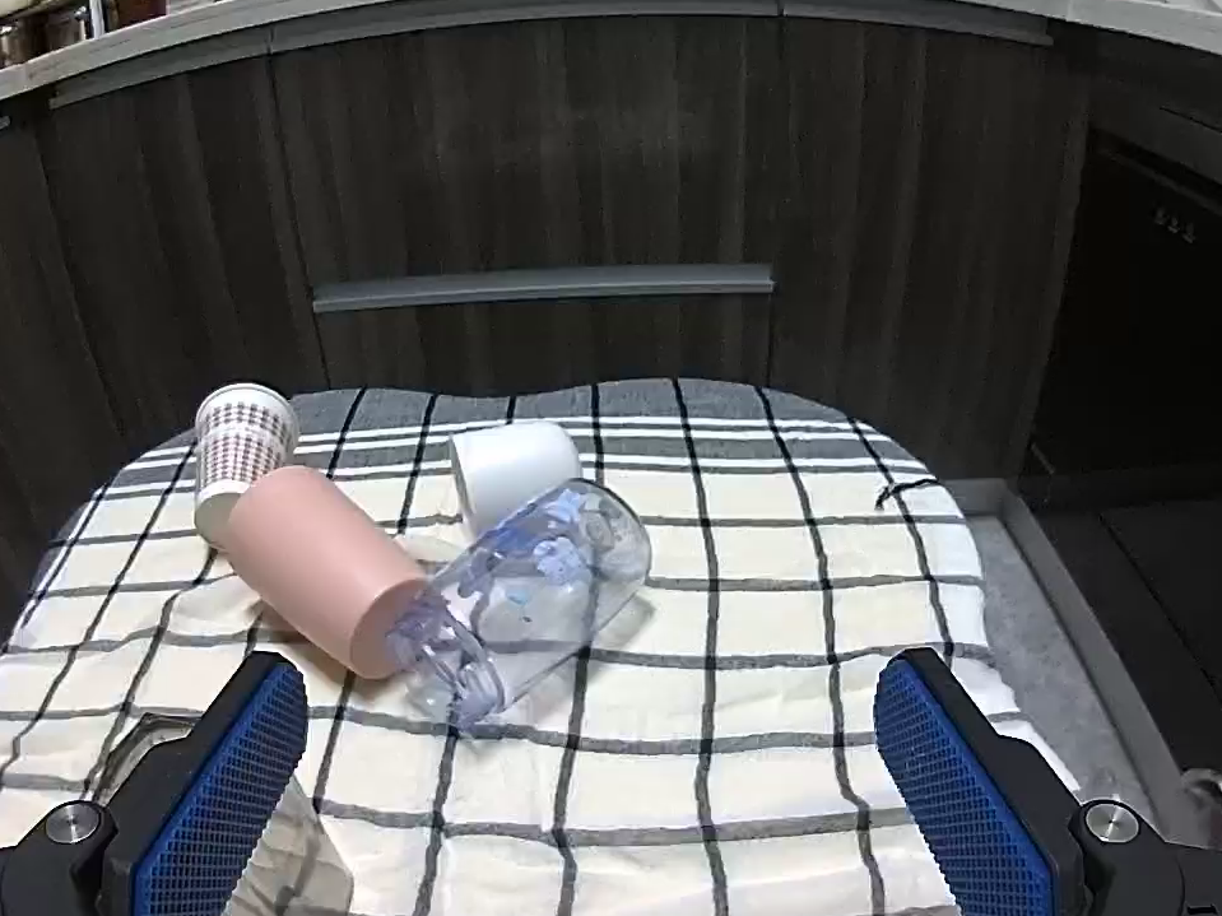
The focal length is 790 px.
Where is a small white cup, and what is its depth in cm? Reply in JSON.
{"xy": [511, 464], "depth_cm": 41.3}
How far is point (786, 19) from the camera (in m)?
0.78
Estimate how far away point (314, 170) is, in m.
0.88
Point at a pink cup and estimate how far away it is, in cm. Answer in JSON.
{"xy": [298, 539], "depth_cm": 36.3}
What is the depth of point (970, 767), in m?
0.08
